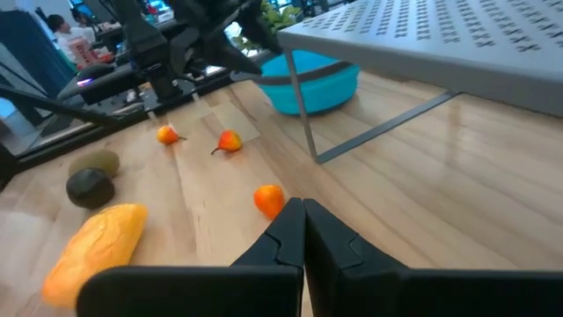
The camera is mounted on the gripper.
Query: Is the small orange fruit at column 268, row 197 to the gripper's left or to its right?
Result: left
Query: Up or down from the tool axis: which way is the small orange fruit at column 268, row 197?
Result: down
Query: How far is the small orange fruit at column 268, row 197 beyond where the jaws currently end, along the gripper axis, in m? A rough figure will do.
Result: approximately 0.15 metres
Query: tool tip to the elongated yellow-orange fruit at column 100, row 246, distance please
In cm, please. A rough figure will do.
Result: approximately 23 centimetres
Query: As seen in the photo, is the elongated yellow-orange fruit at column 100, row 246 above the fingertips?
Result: no
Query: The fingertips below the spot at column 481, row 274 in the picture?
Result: no
